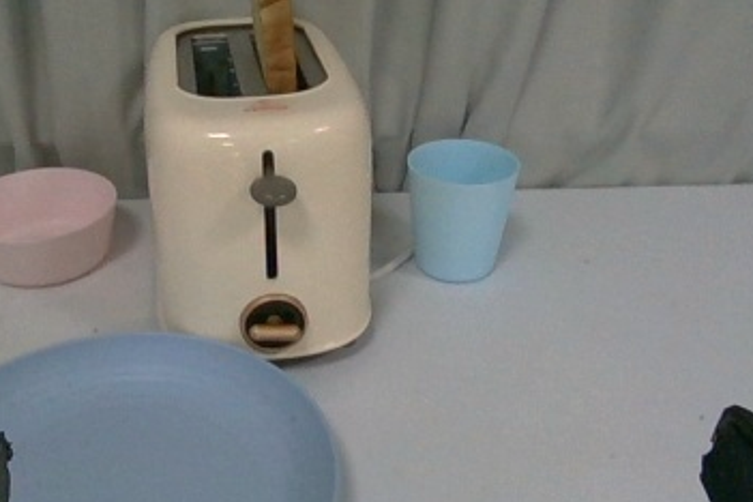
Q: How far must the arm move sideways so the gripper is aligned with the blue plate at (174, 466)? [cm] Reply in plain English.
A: The arm's lateral step to align the jaws with the blue plate is 5.1 cm left.
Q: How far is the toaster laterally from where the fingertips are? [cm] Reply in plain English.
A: In the left-right direction, the toaster is displaced from the claw by 0.6 cm left.
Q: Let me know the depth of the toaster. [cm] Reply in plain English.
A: The toaster sits 45.7 cm from the camera.
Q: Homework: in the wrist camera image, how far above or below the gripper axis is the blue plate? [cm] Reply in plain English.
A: In the gripper frame, the vertical correction needed to align with the blue plate is 25.7 cm down.
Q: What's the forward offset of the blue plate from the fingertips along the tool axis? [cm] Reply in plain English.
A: In the gripper's forward direction, the gap from the tips to the blue plate measures 25.7 cm.
